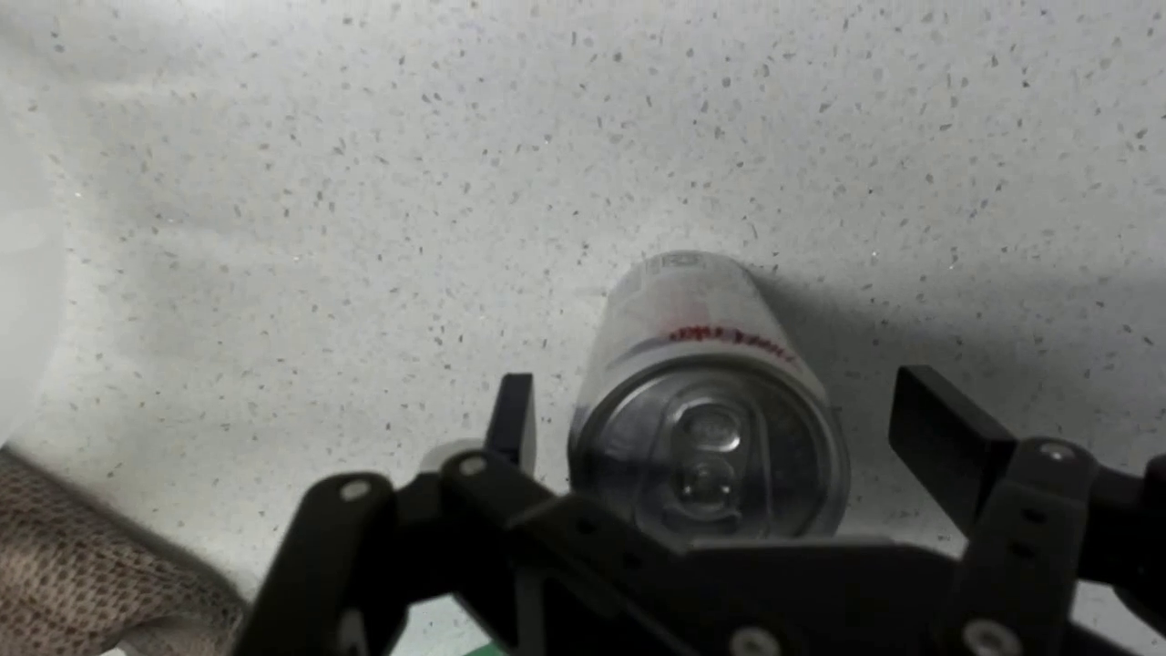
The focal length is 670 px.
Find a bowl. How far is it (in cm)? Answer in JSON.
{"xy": [26, 274], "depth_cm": 24.2}
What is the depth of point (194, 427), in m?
0.258
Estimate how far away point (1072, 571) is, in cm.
8.4
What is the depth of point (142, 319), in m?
0.248
